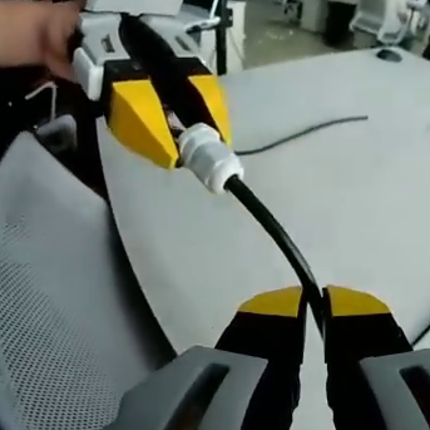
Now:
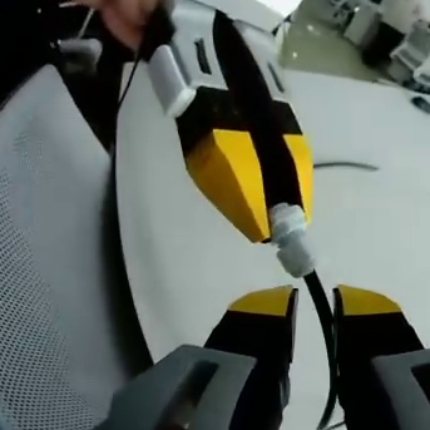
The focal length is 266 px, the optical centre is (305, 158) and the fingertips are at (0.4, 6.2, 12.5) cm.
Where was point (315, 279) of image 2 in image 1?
[249, 195]
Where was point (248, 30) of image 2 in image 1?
[153, 19]
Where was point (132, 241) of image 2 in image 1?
[137, 258]
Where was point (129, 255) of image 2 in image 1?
[139, 272]
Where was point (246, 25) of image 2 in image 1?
[150, 16]
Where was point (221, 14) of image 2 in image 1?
[125, 15]
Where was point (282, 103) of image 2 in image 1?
[188, 58]
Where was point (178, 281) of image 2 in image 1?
[187, 280]
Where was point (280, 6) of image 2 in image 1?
out of view
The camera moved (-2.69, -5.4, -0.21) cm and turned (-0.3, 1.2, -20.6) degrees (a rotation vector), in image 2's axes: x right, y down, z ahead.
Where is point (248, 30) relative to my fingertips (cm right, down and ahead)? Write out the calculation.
In image 1: (153, 19)
Lens distortion: too large to triangulate
Depth ≈ 14.2 cm
Right of the camera ≈ -3.3 cm
Down from the camera ≈ -7.6 cm
From the fingertips = (right, down, depth) - fingertips = (-3.3, -7.6, 14.2) - (0.4, 6.2, 12.5) = (-3.7, -13.8, 1.7) cm
Between the fingers? no
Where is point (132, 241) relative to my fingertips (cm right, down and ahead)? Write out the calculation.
In image 1: (137, 258)
Lens distortion: too large to triangulate
Depth ≈ 23.8 cm
Right of the camera ≈ -19.1 cm
Down from the camera ≈ 9.1 cm
From the fingertips = (right, down, depth) - fingertips = (-19.1, 9.1, 23.8) - (0.4, 6.2, 12.5) = (-19.5, 2.9, 11.3) cm
Between the fingers? no
